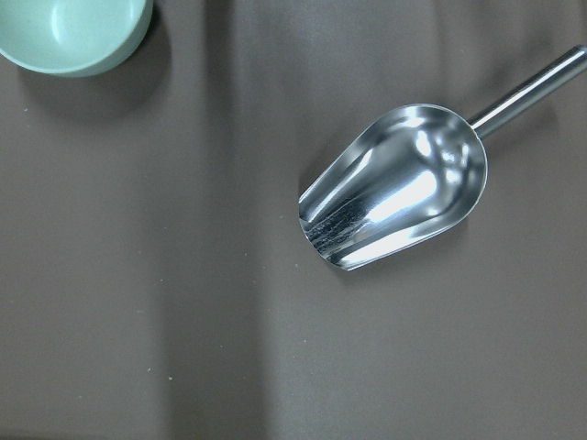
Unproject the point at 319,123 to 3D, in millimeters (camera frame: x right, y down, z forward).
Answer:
(21, -79, 349)

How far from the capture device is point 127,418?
35.4cm

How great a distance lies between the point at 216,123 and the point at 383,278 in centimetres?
18.8

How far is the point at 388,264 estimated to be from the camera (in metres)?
0.345

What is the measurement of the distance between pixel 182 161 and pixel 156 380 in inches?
7.24

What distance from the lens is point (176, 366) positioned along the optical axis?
35.2cm

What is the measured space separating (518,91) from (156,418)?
379 mm

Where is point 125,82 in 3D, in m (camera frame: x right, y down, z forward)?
(-0.143, -0.115, 0.357)

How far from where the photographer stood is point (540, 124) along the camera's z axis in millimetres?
340

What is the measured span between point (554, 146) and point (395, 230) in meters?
0.149

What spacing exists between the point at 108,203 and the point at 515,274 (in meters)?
0.339

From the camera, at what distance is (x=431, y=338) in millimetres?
342

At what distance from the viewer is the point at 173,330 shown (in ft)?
1.157

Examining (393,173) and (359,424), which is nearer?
(393,173)

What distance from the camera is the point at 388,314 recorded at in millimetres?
345

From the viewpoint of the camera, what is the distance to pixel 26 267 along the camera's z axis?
35.9cm

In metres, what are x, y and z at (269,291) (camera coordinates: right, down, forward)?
(-0.021, 0.061, 0.350)

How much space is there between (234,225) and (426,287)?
0.164 metres

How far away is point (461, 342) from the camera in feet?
1.119

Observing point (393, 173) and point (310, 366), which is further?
point (310, 366)
